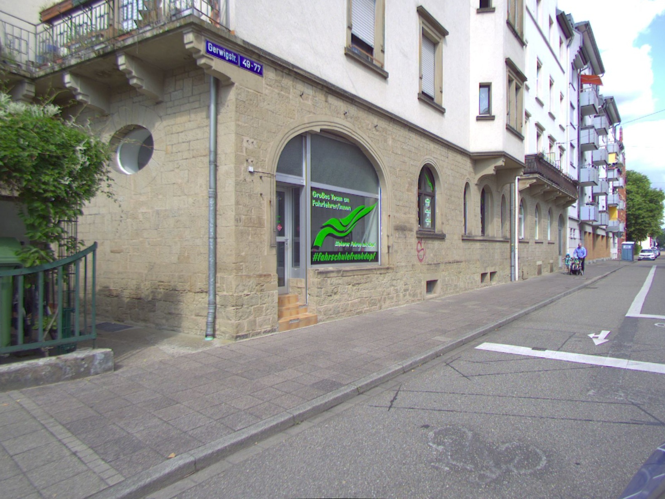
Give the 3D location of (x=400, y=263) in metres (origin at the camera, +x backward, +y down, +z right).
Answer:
(-10.32, 0.33, 1.70)

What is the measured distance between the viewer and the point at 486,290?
14.0 m

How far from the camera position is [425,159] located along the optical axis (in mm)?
11400

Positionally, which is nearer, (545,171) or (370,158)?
(370,158)

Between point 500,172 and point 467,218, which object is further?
point 500,172

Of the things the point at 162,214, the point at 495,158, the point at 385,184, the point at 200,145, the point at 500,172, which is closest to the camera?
the point at 200,145

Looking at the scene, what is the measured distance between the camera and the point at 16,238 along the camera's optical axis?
15.1ft

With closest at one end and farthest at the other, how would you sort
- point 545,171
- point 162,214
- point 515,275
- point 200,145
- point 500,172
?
point 200,145 → point 162,214 → point 500,172 → point 515,275 → point 545,171

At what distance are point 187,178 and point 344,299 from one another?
12.3 ft

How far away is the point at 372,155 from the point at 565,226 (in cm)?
2324

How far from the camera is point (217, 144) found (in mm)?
6615

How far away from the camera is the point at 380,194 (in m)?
10.1

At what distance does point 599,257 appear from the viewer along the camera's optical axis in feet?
129

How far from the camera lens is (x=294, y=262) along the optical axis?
27.3 feet

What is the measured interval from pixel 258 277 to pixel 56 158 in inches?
125

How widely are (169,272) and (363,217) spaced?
5.20 meters

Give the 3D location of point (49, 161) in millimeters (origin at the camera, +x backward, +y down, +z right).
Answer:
(-4460, -910, -3029)

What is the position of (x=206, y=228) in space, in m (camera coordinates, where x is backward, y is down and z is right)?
(-6.76, -0.34, -2.06)

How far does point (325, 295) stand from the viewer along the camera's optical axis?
8.05m

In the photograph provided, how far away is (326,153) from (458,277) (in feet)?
22.3

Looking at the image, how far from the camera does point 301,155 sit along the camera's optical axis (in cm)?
791

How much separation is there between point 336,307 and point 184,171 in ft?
12.2

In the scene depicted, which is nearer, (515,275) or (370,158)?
(370,158)
